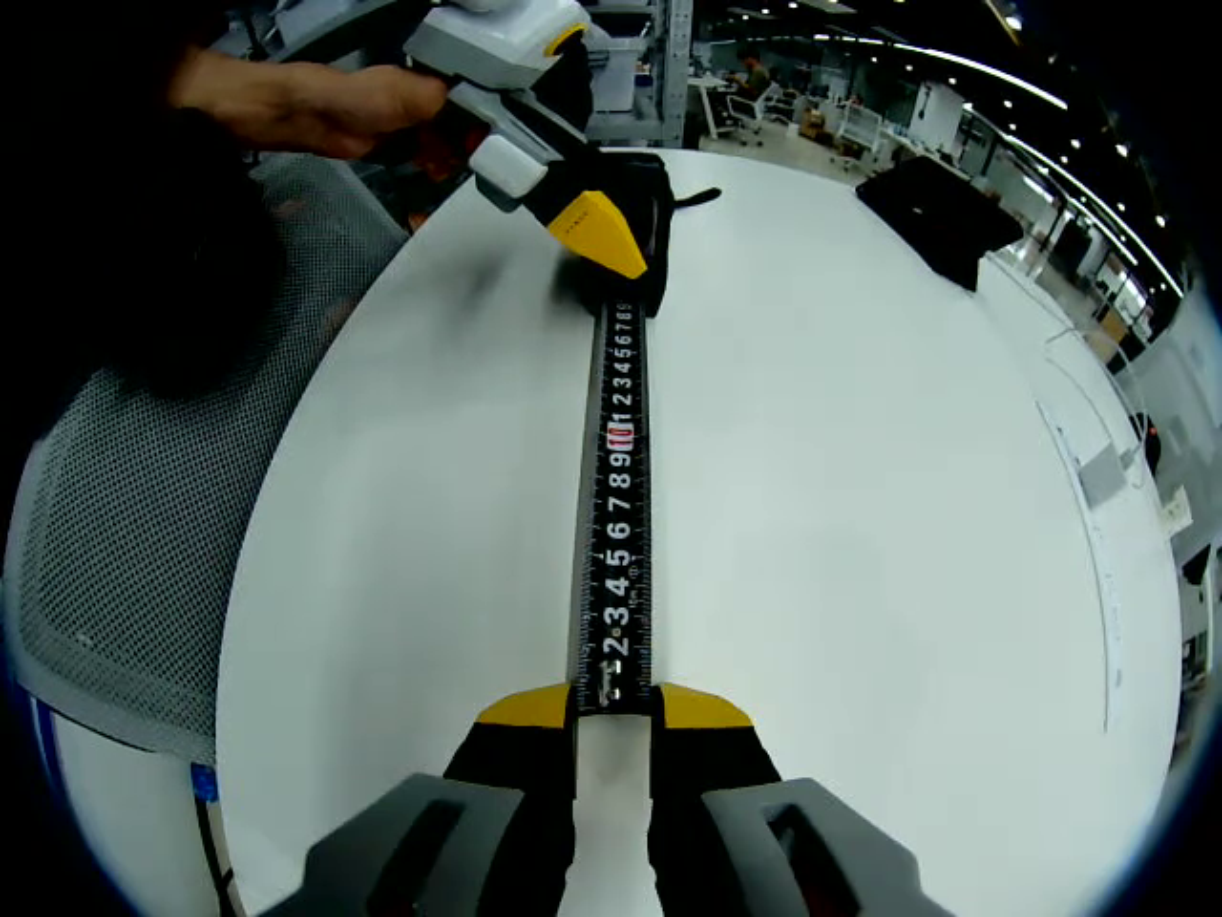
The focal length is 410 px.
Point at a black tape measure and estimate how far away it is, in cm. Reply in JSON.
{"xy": [617, 581], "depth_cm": 12.3}
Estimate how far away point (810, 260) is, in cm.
26.5
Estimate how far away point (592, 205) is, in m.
0.154
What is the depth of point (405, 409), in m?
0.186
